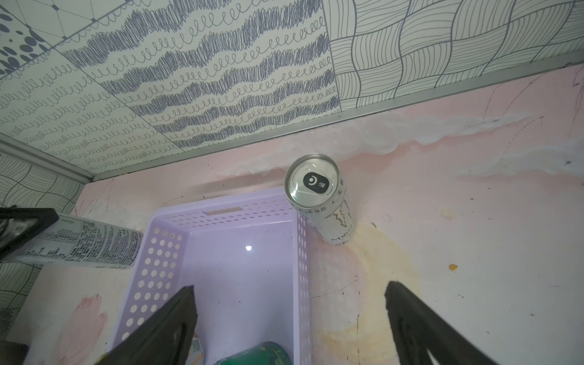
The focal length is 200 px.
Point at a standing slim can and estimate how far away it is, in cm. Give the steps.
Position in the image: (318, 195)
Endpoints: (296, 209), (345, 192)
Apparent size = √((345 - 296)² + (209 - 192)²) = 52 px
Real size ≈ 4.7 cm
Depth = focal length × real size / apparent size = 200 × 4.7 / 52 = 18.1 cm
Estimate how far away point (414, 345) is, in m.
0.076
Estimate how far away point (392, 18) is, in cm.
28.3
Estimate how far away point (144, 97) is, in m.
0.400
